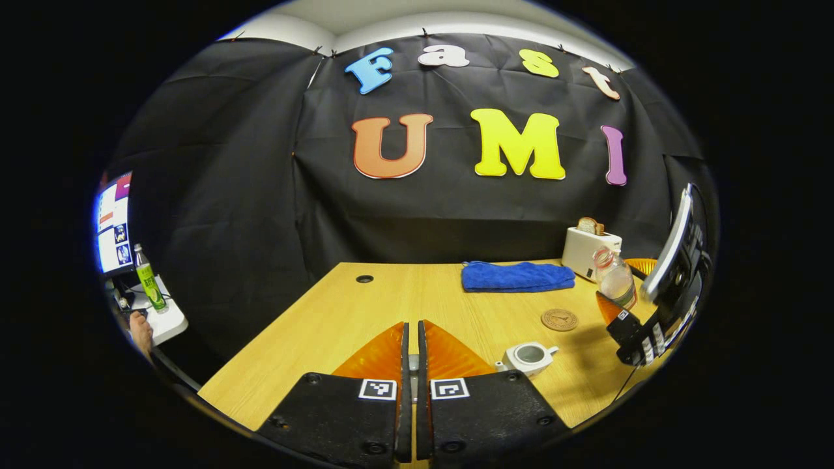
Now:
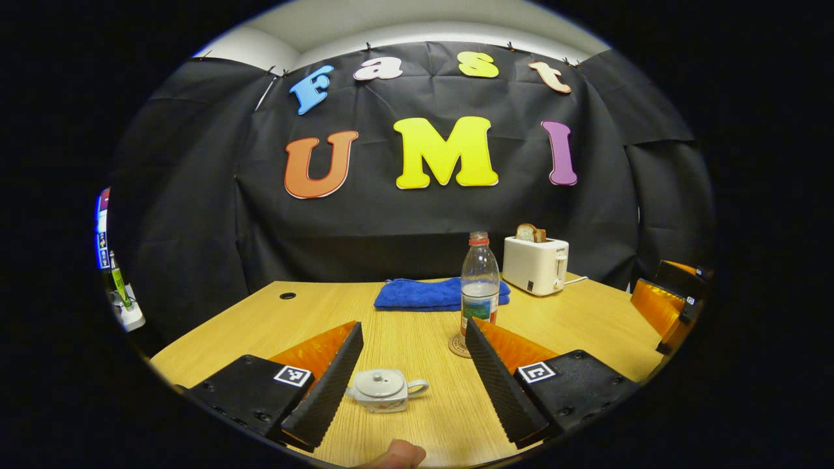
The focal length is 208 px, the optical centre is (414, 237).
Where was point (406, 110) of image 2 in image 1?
[480, 100]
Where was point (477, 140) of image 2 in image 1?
[548, 136]
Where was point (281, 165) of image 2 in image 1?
[348, 144]
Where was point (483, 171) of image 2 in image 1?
[553, 166]
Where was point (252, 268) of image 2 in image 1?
[313, 250]
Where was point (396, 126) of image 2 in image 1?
[473, 115]
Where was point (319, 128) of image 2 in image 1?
[388, 109]
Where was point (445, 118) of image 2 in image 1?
[519, 112]
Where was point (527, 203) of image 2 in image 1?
[586, 198]
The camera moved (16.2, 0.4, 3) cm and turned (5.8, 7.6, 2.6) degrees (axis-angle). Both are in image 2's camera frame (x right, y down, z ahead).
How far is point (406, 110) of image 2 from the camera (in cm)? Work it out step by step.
Same point in image 1: (480, 100)
Lens distortion: too large to triangulate
Depth by eye ≈ 62.2 cm
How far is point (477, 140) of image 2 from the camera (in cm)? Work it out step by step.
Same point in image 1: (548, 136)
Lens distortion: too large to triangulate
Depth by eye ≈ 60.6 cm
